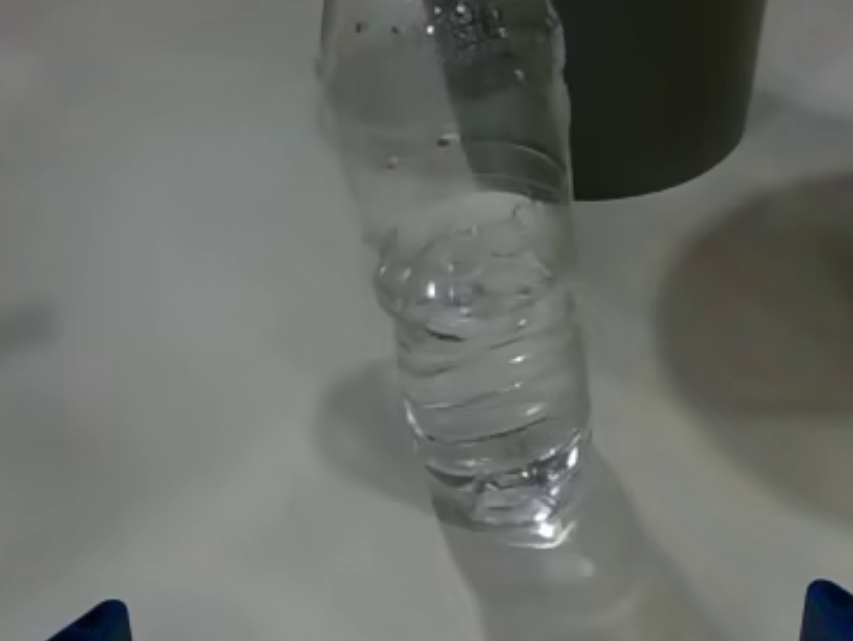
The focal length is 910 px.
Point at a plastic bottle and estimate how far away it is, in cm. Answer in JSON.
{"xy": [442, 79], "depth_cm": 21.4}
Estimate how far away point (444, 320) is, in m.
0.255
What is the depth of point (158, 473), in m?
0.352
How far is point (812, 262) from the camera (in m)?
0.393
